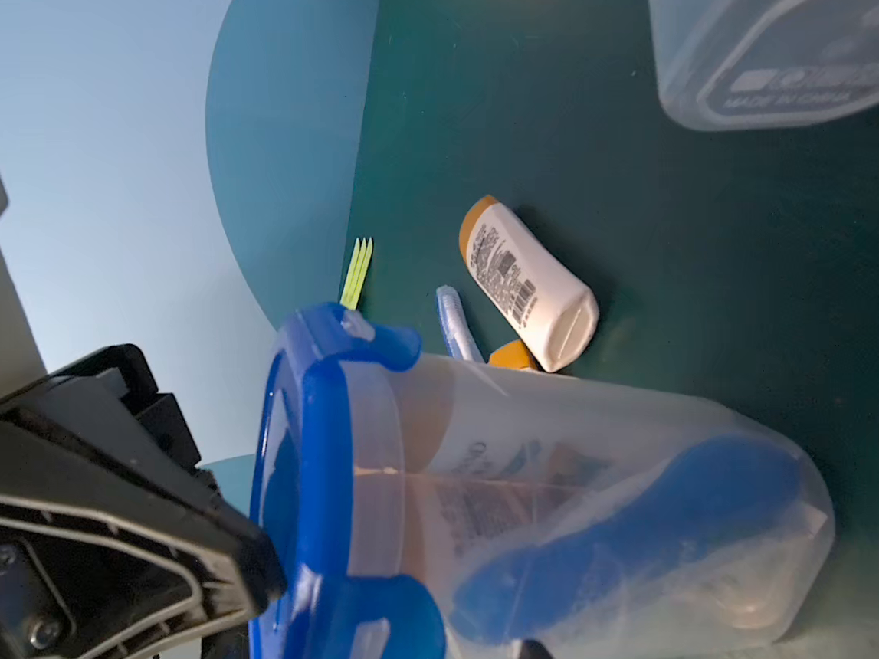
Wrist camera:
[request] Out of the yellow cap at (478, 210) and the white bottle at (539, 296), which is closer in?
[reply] white bottle
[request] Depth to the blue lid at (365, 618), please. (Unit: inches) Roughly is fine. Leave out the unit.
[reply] 4
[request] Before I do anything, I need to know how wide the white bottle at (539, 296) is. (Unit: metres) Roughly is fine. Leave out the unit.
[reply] 0.04
